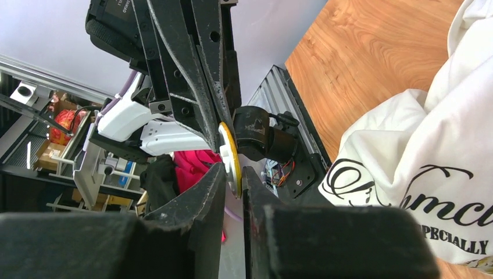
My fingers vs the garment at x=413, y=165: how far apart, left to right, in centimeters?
right: 11.0 cm
